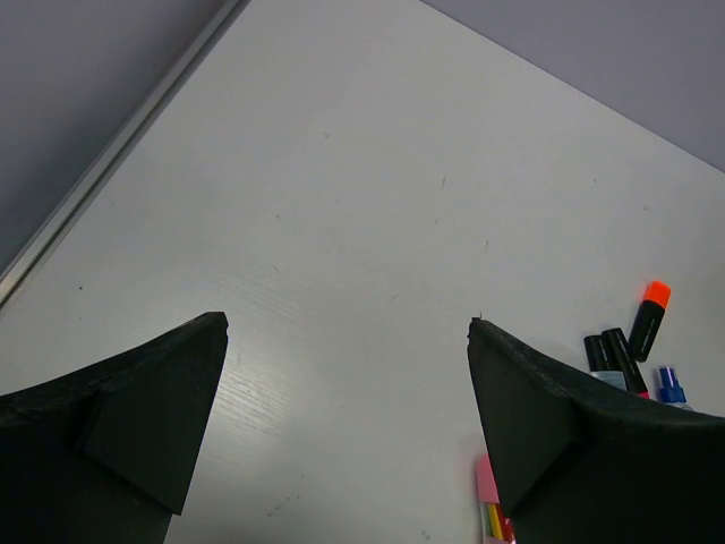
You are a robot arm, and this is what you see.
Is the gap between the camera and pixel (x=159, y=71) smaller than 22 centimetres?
no
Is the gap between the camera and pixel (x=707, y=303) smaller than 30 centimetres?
no
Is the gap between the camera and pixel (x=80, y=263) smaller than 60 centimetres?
yes
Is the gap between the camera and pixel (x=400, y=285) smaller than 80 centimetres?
yes
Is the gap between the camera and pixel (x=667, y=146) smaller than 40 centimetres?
no
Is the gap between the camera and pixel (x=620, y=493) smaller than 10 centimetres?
yes
